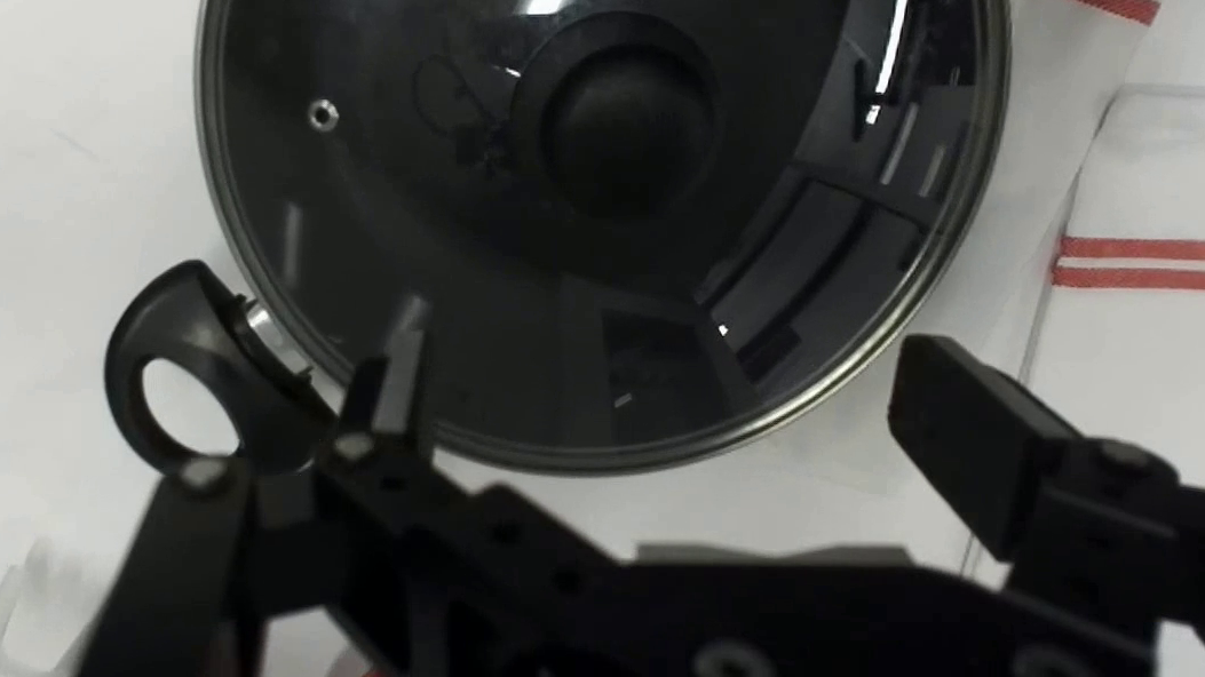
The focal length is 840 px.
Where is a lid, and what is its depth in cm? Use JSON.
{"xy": [601, 84], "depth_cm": 20.9}
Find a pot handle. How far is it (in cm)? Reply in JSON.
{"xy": [184, 326], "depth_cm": 27.7}
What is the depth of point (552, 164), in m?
0.21
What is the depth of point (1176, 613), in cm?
11.6
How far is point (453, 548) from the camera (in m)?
0.09
